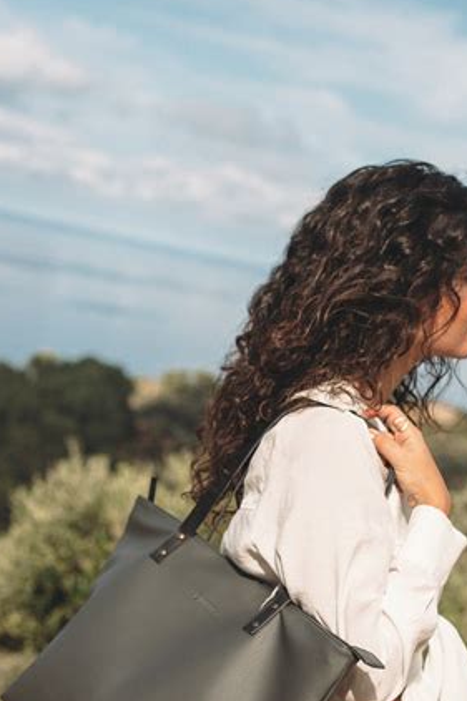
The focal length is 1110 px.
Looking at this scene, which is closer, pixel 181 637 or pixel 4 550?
pixel 181 637

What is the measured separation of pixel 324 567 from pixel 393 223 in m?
0.78

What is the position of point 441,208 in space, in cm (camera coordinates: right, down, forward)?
(45, -31, 243)

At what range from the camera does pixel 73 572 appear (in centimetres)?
1351

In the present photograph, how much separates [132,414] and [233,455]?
31002mm

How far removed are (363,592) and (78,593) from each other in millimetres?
11868

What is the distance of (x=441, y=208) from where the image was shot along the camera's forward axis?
2434 millimetres

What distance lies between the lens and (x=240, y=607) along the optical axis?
215 centimetres

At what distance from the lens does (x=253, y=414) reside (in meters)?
2.54

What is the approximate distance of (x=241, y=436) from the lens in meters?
2.57

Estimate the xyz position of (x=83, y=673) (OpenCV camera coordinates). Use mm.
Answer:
(-310, 668, 2269)

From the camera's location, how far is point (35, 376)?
35516mm

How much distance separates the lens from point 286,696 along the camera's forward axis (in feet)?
6.60

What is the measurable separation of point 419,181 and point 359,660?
1048 mm

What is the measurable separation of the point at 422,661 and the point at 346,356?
0.84m

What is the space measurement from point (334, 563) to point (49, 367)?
3459 cm

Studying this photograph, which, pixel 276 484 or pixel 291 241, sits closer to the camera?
pixel 276 484

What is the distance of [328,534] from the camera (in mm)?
2056

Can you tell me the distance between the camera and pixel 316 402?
7.44ft

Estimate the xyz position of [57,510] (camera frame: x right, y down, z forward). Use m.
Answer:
(-2.15, 1.95, 13.53)

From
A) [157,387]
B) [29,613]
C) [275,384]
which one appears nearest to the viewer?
[275,384]

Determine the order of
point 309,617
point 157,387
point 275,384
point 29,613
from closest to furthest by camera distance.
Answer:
point 309,617 → point 275,384 → point 29,613 → point 157,387

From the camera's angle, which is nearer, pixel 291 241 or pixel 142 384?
pixel 291 241
